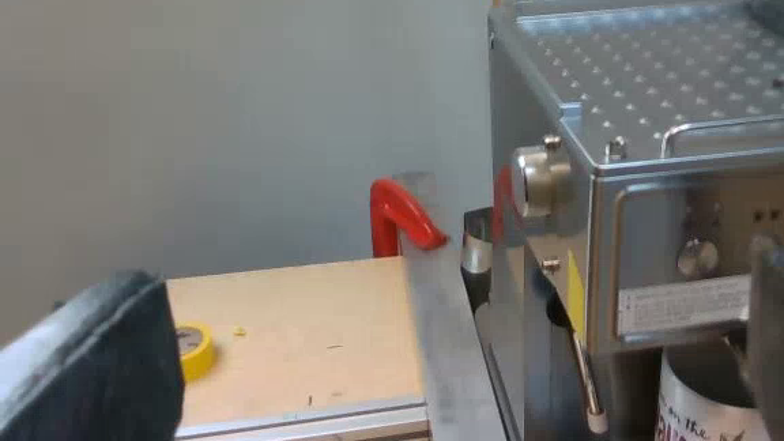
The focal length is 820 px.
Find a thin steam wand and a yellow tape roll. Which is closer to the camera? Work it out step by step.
Thin steam wand: at (581, 374), depth: about 53.1 cm
Yellow tape roll: at (195, 351), depth: about 70.9 cm
Depths: 53.1 < 70.9
Closer: thin steam wand
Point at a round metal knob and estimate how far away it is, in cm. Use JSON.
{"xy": [541, 177], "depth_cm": 41.8}
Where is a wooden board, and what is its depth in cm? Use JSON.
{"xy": [306, 338], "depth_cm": 75.3}
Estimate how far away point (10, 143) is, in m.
0.867
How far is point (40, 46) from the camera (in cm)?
82.6
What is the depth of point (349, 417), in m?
0.635
